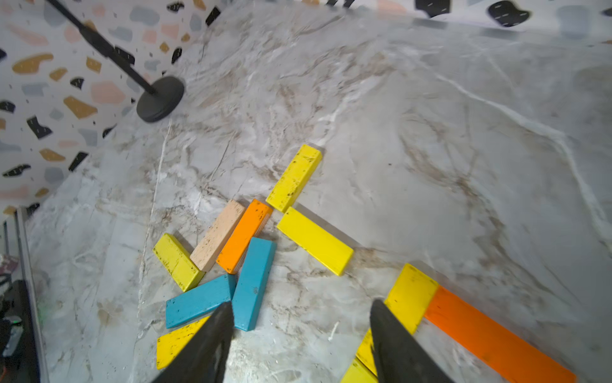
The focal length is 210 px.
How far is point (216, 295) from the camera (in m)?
0.246
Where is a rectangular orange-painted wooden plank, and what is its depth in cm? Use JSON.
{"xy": [494, 345], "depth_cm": 16.3}
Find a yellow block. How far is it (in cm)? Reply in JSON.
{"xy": [290, 185], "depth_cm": 27.2}
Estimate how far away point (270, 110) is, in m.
0.358
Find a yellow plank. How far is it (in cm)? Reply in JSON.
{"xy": [413, 290], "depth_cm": 19.1}
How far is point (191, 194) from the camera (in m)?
0.340
